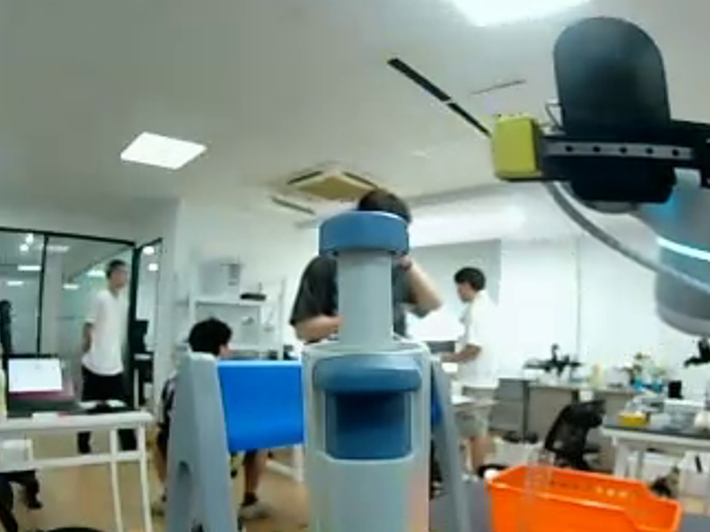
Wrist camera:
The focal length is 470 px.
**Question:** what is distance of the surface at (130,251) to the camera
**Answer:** 566 cm

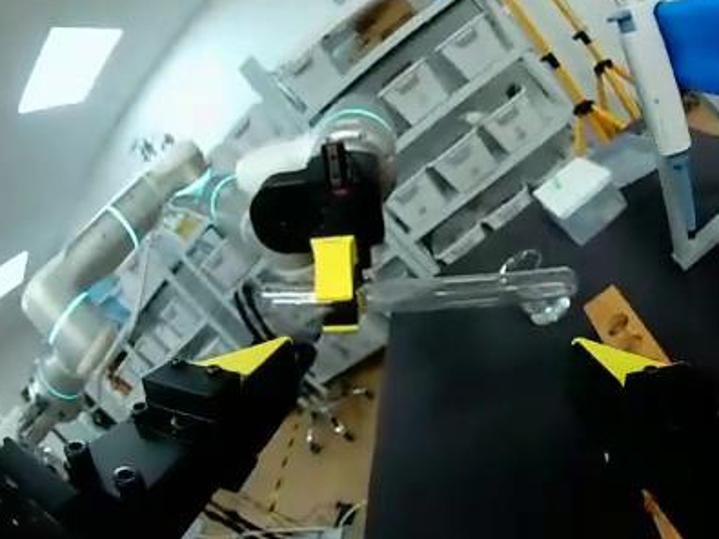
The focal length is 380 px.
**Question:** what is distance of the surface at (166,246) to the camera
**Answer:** 250 cm

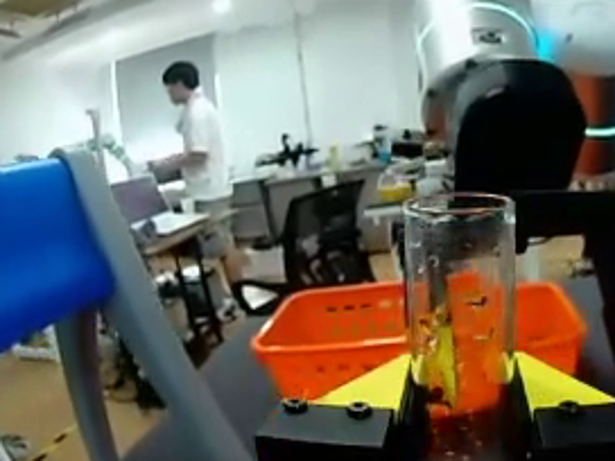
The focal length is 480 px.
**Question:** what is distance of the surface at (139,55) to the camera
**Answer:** 574 cm

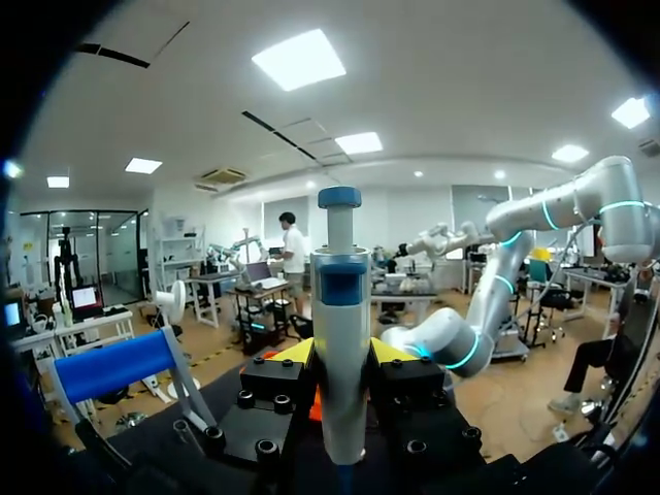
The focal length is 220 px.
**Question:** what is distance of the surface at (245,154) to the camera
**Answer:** 291 cm

